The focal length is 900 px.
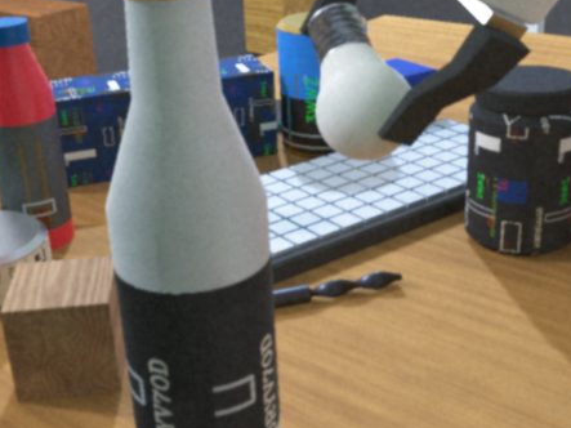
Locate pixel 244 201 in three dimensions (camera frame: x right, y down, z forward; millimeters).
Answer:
(-14, -4, 314)

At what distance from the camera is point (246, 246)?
318 mm

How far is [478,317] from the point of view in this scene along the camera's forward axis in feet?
1.678

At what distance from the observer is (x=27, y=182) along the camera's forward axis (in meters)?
0.591

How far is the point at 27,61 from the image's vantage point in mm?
573

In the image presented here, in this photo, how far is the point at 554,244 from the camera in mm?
569

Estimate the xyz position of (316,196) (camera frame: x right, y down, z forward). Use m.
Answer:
(0.022, -0.012, 0.639)

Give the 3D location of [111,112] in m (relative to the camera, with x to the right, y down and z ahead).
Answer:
(-0.138, -0.080, 0.707)

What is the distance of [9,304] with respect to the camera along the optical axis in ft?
1.440

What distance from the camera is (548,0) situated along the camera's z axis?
0.347m

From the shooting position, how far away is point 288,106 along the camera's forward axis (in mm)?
746

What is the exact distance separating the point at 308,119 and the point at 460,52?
1.294 ft

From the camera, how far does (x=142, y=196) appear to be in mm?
307

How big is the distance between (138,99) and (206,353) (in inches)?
3.72
